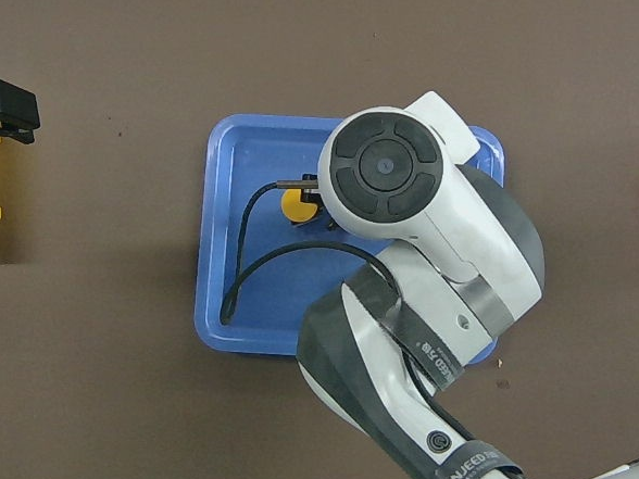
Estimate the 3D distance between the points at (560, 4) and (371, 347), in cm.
57.5
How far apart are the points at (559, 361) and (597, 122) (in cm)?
28.0
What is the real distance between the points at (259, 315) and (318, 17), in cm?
35.5
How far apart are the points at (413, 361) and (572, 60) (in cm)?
53.8
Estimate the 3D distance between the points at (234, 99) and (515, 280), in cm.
50.5
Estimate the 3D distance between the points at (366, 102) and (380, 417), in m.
0.491
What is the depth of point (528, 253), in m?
0.474
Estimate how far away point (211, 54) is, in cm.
88.0
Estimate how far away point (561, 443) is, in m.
0.822
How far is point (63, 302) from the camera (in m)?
0.842
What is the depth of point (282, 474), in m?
0.819
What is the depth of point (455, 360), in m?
0.477
